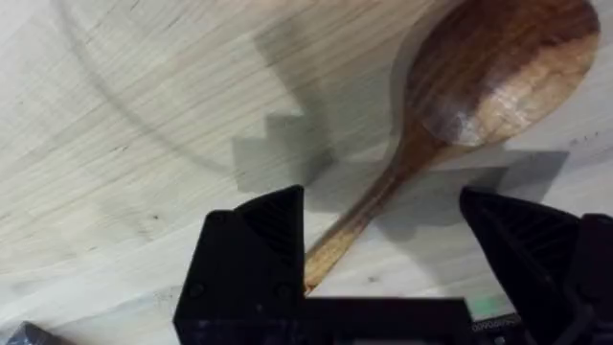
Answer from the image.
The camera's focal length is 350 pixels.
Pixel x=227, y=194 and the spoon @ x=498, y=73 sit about 155 mm from each other.
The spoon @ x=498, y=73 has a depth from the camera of 151 mm.
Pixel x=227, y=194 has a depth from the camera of 213 mm.
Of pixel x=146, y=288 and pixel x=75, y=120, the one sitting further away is pixel x=146, y=288.
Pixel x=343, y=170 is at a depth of 198 mm.
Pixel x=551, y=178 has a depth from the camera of 193 mm.
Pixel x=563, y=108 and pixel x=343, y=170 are 112 mm apart.
